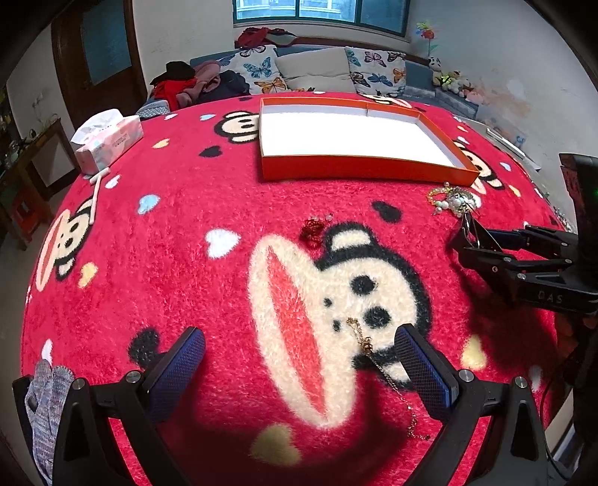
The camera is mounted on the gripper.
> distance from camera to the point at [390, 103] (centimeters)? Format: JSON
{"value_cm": 41.7}
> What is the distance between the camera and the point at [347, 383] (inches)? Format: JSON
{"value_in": 5.0}
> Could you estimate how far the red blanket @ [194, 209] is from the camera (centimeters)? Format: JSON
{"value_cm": 20.6}
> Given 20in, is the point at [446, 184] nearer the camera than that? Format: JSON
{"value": true}
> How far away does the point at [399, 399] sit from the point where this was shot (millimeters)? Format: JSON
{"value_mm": 120}
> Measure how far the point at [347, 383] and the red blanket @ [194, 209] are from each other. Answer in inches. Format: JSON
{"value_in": 7.9}
